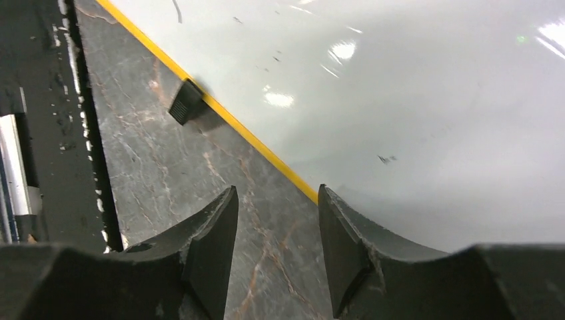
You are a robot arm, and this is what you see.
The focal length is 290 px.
Q1. So how far away from us is the point at x=99, y=47 in this picture?
A. 75 millimeters B. 122 millimeters C. 197 millimeters
A1. C.

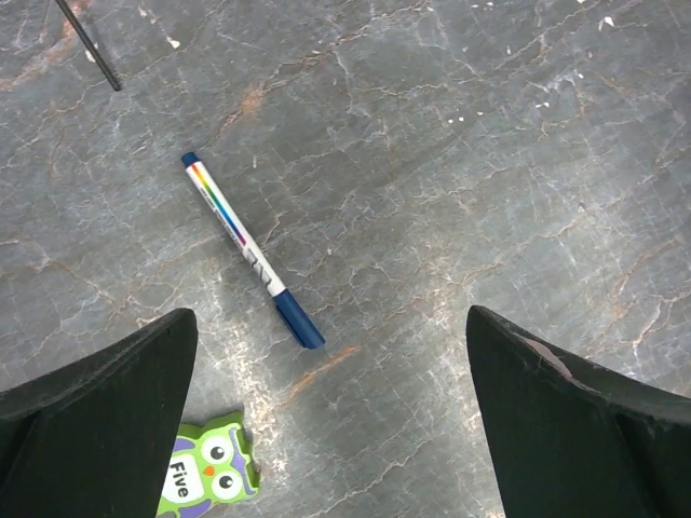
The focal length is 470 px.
Q2. So how far away from us is the point at x=85, y=121 in this picture?
A. 38 millimeters B. 272 millimeters C. 141 millimeters D. 73 millimeters
A2. B.

